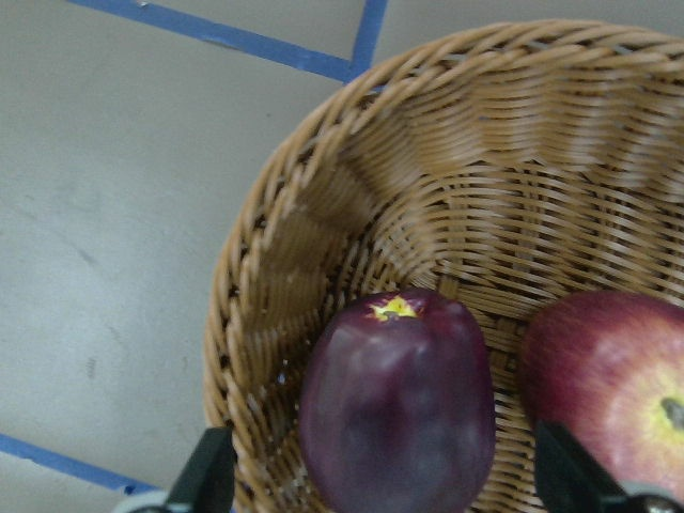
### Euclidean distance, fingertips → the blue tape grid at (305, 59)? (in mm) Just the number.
169

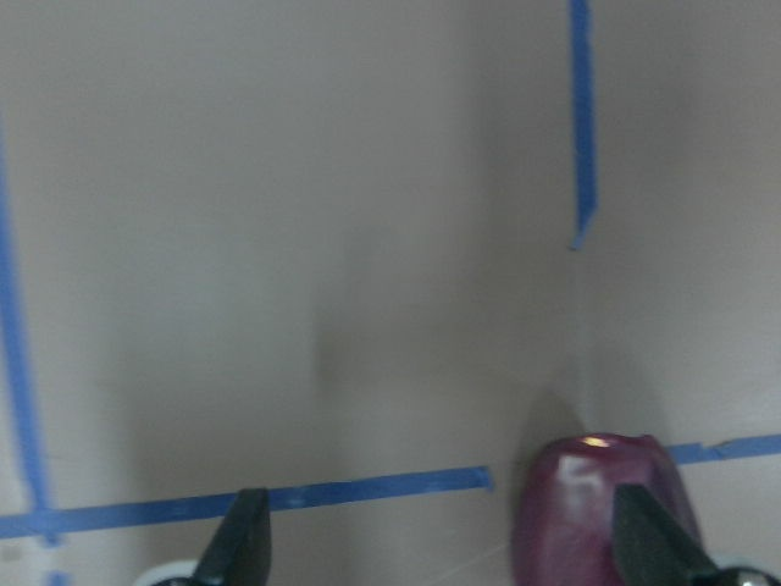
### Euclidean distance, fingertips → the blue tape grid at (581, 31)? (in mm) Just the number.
205

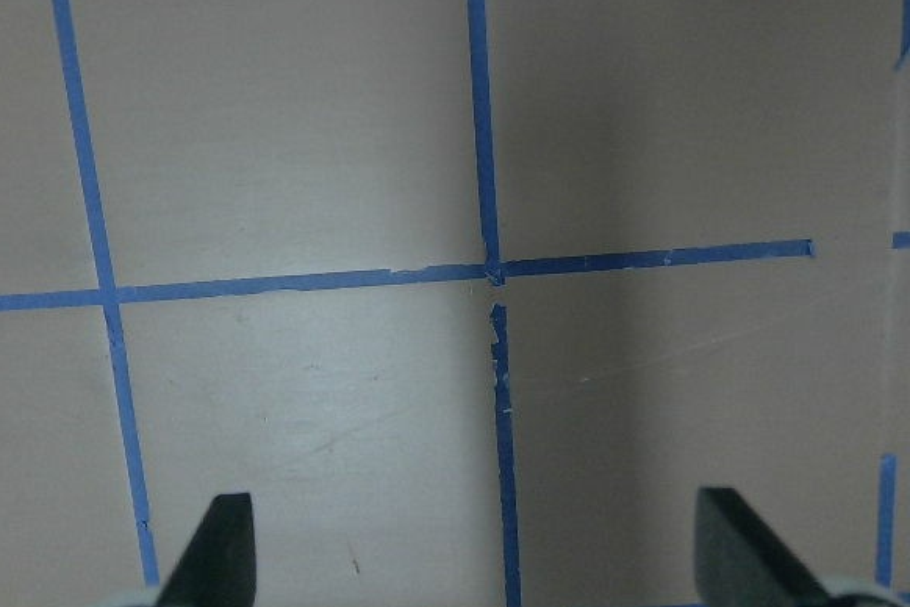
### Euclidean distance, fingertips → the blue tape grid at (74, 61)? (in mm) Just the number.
377

